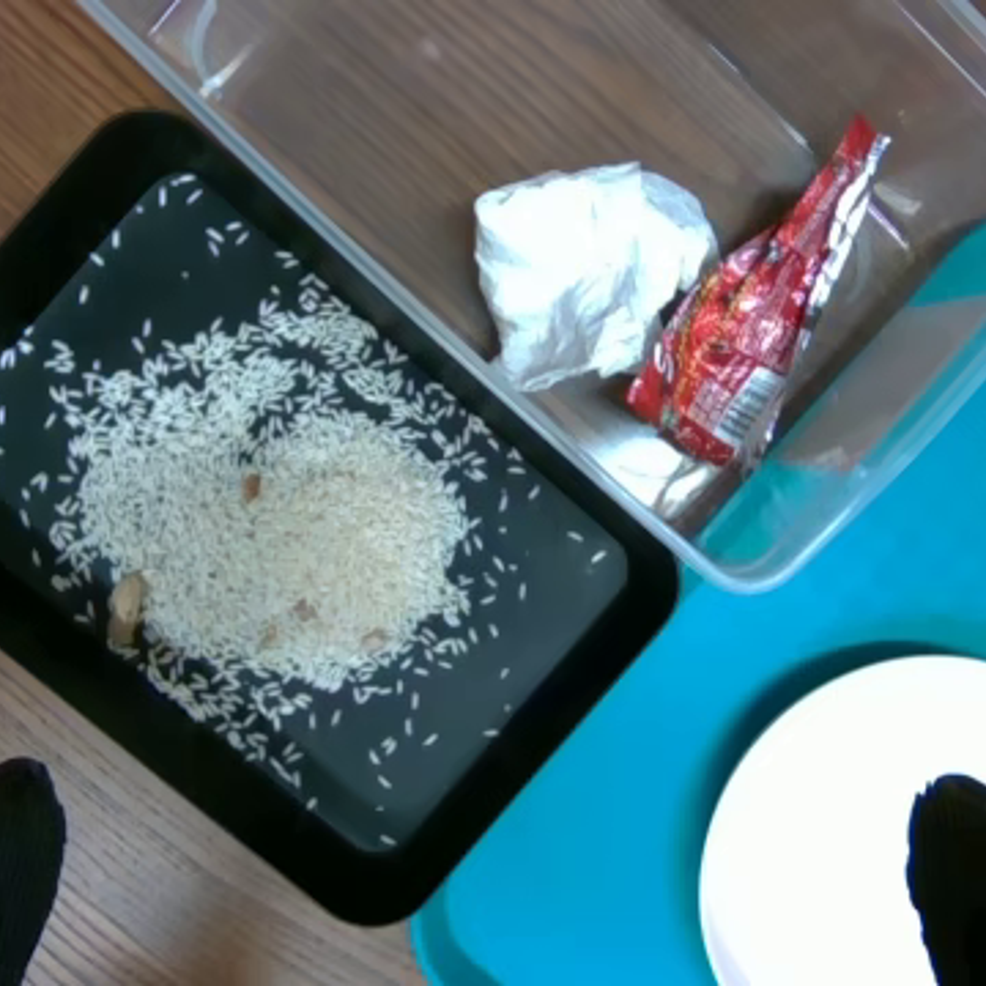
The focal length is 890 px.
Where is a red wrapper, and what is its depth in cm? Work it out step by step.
Pixel: (710, 384)
Opposite edges: (681, 447), (868, 121)
Size in pixels = sqrt((868 - 681)**2 + (447 - 121)**2) = 376 px
Physical size ~ 13.5 cm
Depth = focal length * physical size / size in pixels = 890 * 13.5 / 376 = 32.0 cm
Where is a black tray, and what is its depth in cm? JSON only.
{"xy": [368, 850], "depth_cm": 36.5}
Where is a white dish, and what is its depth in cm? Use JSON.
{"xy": [910, 721], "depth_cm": 37.4}
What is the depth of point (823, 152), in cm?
36.2
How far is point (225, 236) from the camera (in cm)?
35.1
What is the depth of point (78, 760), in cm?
35.9
